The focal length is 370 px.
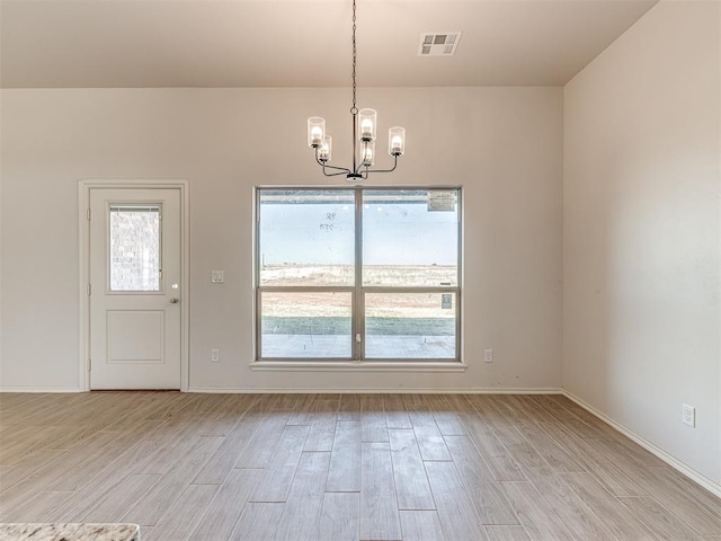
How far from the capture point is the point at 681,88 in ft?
7.89

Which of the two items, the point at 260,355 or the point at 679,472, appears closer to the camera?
the point at 679,472

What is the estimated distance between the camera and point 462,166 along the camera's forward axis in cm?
375

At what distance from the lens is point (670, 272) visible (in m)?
2.49

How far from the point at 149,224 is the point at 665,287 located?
4539mm

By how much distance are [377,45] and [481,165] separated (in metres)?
1.53

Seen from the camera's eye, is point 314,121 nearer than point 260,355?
Yes

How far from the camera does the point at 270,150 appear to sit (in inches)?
148

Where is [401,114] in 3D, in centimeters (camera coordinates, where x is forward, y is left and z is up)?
(374, -42, 159)

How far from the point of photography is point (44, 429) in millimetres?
2949

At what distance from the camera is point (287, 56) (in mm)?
3184

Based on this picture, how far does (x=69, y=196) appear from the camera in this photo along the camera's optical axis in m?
3.78

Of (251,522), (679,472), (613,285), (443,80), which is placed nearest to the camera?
(251,522)

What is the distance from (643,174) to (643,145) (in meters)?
0.21

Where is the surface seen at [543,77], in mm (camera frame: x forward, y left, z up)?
(3547, -1772, 1870)

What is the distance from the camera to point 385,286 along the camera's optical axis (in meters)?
3.88

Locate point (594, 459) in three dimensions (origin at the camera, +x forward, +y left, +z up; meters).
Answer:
(2.51, -1.60, -1.29)

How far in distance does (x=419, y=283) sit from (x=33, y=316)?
159 inches

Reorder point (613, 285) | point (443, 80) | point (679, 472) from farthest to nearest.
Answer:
point (443, 80)
point (613, 285)
point (679, 472)

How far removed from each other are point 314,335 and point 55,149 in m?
3.29

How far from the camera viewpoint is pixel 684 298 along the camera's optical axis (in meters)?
2.39

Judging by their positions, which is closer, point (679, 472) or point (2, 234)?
point (679, 472)

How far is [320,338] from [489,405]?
179cm
